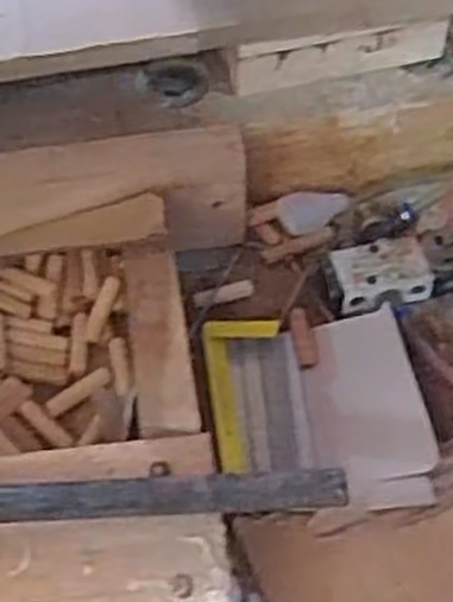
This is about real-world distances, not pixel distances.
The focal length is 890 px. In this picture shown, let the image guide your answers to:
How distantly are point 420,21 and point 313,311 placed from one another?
223 millimetres

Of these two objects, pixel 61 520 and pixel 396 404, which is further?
pixel 396 404

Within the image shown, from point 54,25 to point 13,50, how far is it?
0.120ft

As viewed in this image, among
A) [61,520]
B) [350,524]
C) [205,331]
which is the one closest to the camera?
[61,520]

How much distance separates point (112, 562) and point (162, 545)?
0.096 ft

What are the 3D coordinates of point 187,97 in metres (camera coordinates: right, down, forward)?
(-0.029, -0.155, 0.664)

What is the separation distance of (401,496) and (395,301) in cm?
14.7

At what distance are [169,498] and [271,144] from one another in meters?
0.283

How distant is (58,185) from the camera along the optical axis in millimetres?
615

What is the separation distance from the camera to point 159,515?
521 millimetres

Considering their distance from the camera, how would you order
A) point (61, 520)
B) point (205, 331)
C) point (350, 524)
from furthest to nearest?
1. point (205, 331)
2. point (350, 524)
3. point (61, 520)

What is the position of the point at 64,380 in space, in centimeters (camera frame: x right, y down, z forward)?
(-11.6, 5.6, 63.5)

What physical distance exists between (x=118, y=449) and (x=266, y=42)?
29.8 cm

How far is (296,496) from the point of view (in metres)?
0.519

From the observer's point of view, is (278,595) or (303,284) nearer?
(278,595)

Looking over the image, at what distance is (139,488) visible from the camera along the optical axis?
20.19 inches

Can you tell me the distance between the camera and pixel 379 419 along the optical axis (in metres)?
0.614

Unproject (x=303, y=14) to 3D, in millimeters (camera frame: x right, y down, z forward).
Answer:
(54, -197, 599)

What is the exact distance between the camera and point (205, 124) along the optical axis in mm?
640

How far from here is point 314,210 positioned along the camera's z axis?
2.356 feet

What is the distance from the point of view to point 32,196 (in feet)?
2.036

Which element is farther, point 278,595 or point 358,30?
point 358,30

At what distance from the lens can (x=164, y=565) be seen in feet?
1.675
